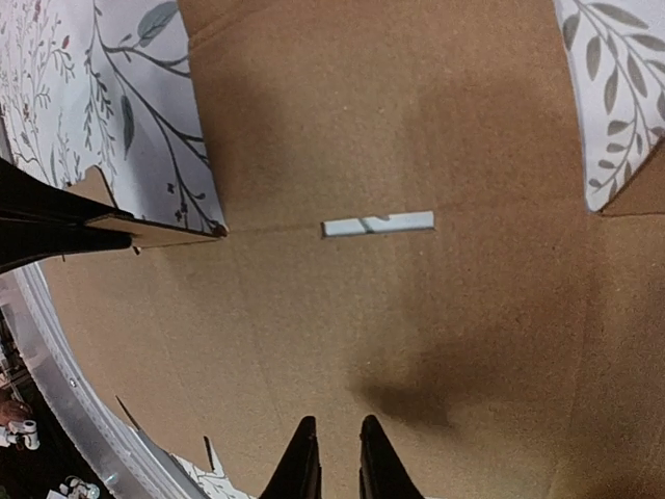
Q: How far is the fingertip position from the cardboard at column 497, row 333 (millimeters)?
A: Approx. 52 mm.
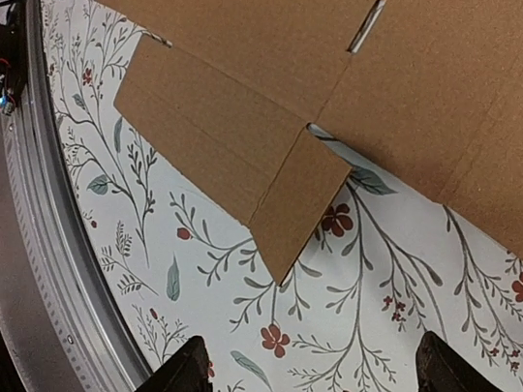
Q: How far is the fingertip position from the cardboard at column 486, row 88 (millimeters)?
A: Approx. 116 mm.
